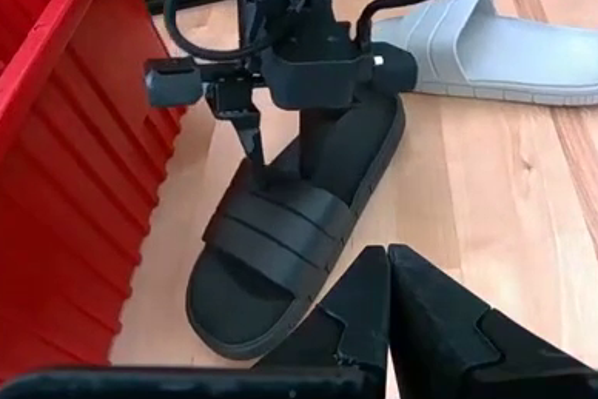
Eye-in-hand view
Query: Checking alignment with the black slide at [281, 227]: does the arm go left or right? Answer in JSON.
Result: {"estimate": "left"}
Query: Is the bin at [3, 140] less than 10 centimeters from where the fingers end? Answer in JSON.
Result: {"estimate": false}
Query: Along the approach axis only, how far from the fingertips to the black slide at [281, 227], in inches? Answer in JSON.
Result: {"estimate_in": 9.2}
